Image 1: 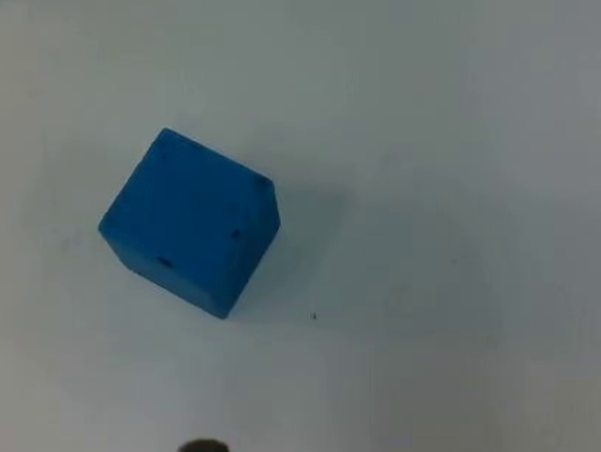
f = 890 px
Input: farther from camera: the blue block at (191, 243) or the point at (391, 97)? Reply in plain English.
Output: It would be the point at (391, 97).
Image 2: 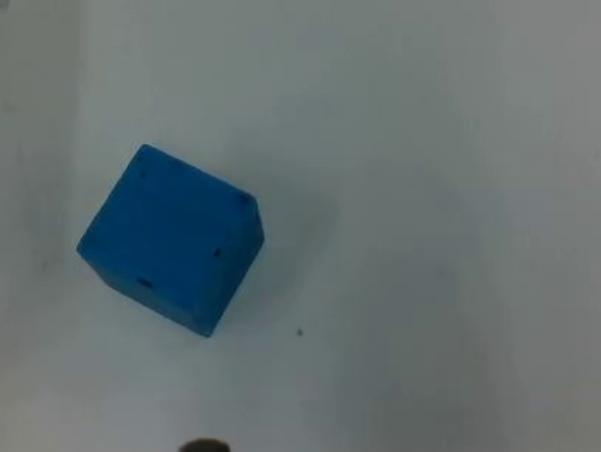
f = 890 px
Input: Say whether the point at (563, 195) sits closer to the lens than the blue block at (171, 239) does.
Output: Nope
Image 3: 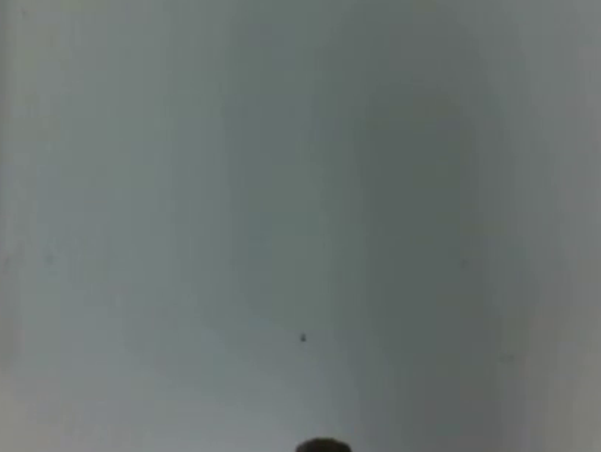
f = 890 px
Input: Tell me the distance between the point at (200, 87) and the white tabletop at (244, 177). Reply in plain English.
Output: Approximately 38 millimetres.
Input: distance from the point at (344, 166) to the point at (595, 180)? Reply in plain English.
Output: About 89 millimetres.
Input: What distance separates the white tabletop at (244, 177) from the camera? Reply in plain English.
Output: I'd say 329 millimetres.
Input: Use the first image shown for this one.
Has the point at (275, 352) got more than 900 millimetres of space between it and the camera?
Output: Nope
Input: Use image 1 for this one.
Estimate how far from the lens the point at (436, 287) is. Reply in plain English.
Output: 371 millimetres from the camera.
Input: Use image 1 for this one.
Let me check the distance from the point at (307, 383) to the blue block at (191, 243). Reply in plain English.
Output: Around 77 millimetres.
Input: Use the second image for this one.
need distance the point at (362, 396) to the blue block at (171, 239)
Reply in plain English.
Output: Around 98 millimetres.
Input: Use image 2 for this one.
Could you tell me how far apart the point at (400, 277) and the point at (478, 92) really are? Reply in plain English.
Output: They're about 92 millimetres apart.
